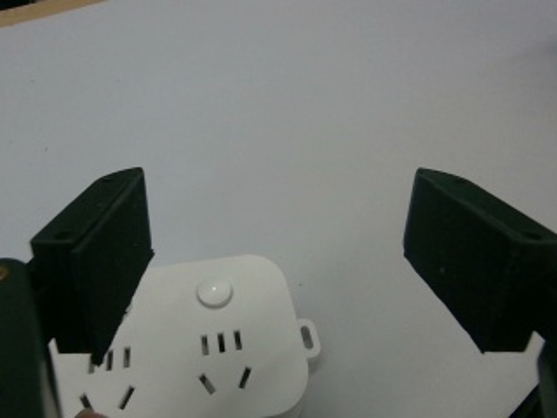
> In this picture, how far from the camera is the point at <288, 105>?
30.4cm
> In this picture, how far from the camera is the point at <47, 152>?
25.6cm
> In this picture, how far from the camera is the point at <54, 61>?
34.1cm
> In this picture, how far from the camera is the point at <491, 110>?
30.8cm
